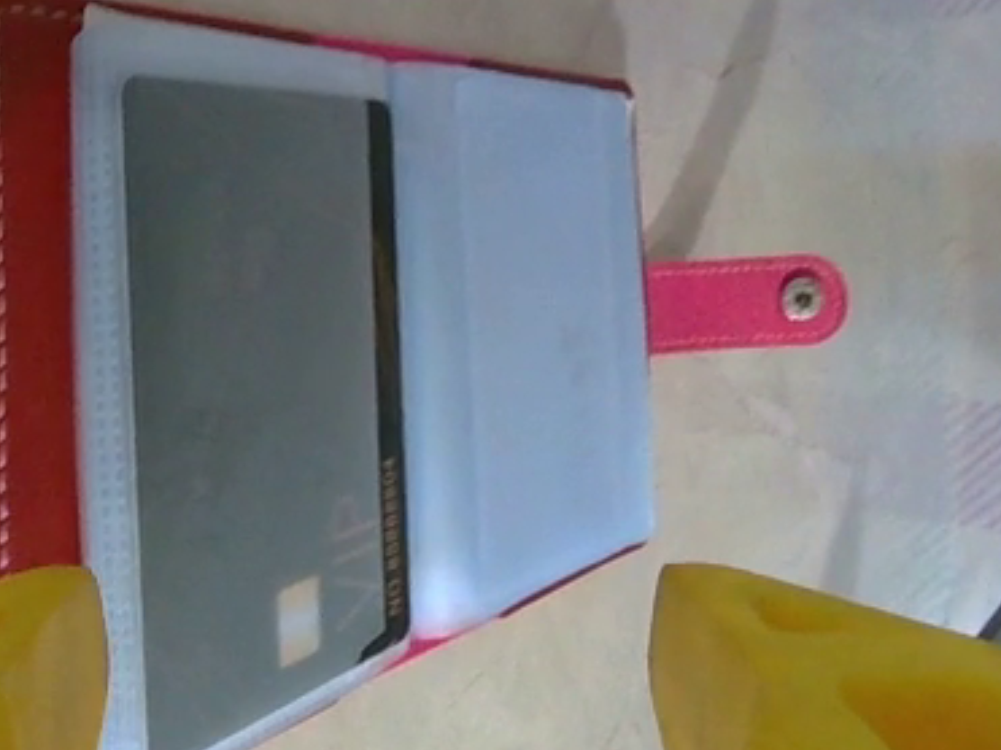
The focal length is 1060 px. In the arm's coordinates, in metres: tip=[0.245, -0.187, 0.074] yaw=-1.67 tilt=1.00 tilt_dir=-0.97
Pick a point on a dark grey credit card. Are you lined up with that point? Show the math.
Dark grey credit card: at (260, 192)
Where the gripper would land if lowered vertically: (68, 559)
Gap right in the image ~ 0.027 m
Gap up in the image ~ 0.046 m
Image right, in the arm's axes = (cos(yaw), sin(yaw)) = (cos(-1.67), sin(-1.67)) = (-0.099, -0.995)
Image up, in the arm's axes = (-sin(yaw), cos(yaw)) = (0.995, -0.099)
Move = gap right * image right + gap up * image up = 0.027 * (-0.099, -0.995) + 0.046 * (0.995, -0.099) = (0.043, -0.031) m
Target = tip + move = (0.245, -0.187) + (0.043, -0.031) = (0.288, -0.218) m
Distance to move = sqrt(0.043**2 + (-0.031)**2) = 0.053 m
Lined up (within 0.02 m)? 0.053 >= 0.02, so no
